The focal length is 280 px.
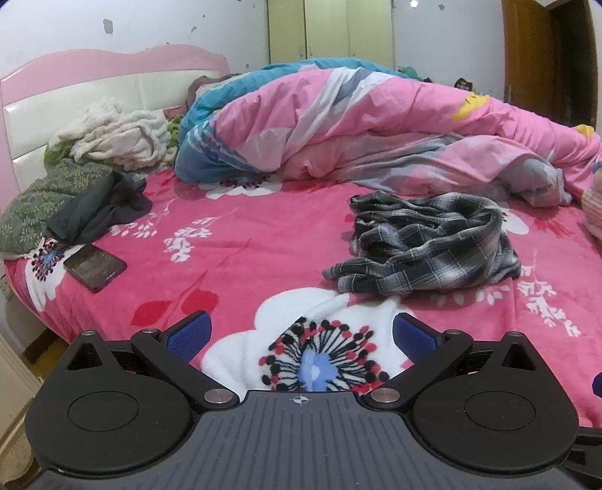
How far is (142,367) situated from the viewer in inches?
3.15

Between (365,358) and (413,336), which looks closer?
(413,336)

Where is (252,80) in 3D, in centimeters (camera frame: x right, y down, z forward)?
(-13.8, -46.6, 67.9)

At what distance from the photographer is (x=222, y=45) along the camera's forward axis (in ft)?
4.75

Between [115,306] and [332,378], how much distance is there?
0.29 meters

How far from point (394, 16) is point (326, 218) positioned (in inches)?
99.10

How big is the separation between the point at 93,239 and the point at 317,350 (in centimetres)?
48.8

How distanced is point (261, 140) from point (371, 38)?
1.90 meters

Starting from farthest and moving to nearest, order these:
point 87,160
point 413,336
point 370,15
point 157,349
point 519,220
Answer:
point 370,15 → point 87,160 → point 519,220 → point 413,336 → point 157,349

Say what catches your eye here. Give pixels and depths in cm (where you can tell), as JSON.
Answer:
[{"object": "bunched pink-and-blue duvet", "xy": [376, 128], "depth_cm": 58.5}, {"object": "crumpled black-and-white plaid garment", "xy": [425, 249], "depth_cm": 29.0}, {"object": "dark flat phone", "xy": [94, 266], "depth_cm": 37.5}, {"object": "headboard", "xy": [31, 117]}]

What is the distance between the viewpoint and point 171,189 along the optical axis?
70.0 centimetres

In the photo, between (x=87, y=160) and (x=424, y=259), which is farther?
(x=87, y=160)

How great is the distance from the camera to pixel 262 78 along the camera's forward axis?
0.68 meters

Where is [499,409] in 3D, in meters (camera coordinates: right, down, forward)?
(0.047, 0.039, 0.046)

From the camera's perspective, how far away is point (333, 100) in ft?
1.78

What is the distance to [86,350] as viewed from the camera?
72 millimetres

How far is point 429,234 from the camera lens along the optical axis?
0.997 ft

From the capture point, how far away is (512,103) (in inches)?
60.25
